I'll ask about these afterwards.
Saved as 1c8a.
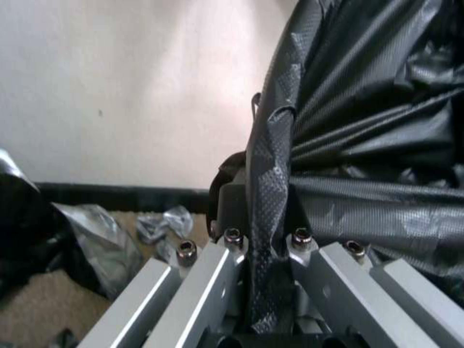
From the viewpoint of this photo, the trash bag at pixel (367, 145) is 6.3 in away.
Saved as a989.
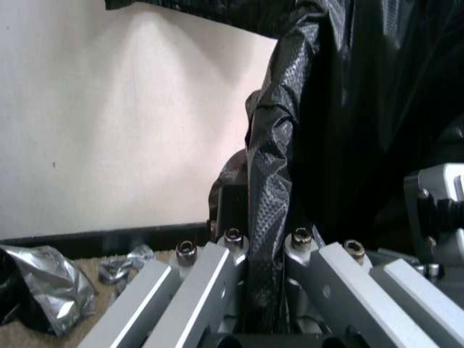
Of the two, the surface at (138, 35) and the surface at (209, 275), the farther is the surface at (138, 35).
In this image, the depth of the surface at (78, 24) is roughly 12.8 in.
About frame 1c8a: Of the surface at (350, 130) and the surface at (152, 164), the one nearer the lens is the surface at (350, 130).
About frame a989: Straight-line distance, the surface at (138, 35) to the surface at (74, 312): 12.8 in.
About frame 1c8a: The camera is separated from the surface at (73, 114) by 13.4 in.
